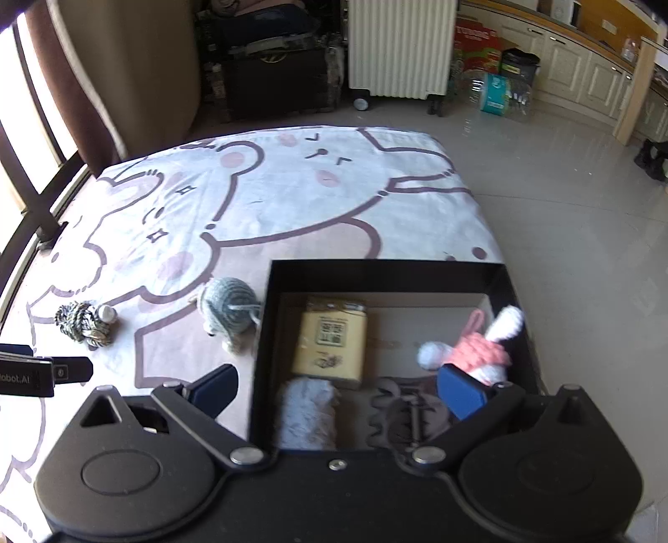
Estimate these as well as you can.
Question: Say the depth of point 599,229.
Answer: 61.5 centimetres

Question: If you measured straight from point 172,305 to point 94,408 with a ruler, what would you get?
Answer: 25.8 centimetres

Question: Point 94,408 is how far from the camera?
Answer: 6.3 centimetres

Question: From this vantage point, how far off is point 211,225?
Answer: 36.4 centimetres

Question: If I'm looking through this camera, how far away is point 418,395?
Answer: 19.6 centimetres

